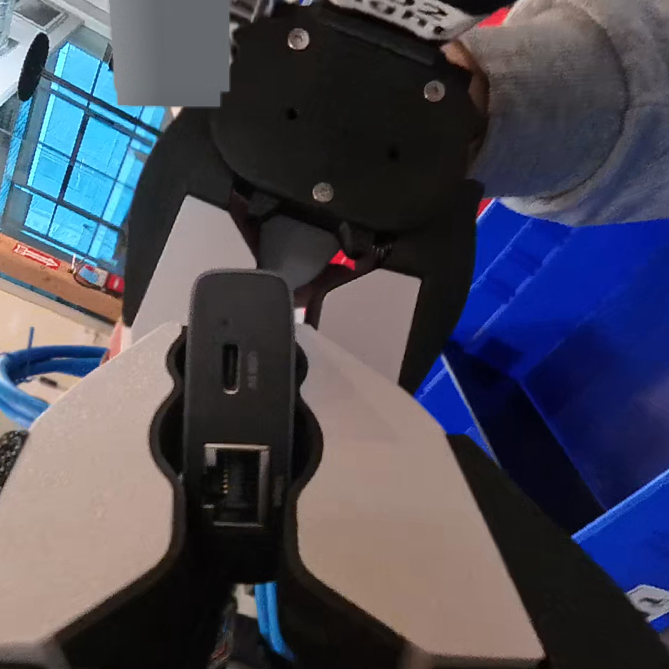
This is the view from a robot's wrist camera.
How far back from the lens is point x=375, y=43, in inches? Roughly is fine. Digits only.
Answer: 7
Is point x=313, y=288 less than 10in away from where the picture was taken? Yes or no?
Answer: yes
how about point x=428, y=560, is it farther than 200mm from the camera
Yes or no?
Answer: no
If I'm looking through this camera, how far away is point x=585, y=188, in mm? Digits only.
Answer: 260
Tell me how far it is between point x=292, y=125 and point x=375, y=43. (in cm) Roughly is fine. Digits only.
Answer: 3
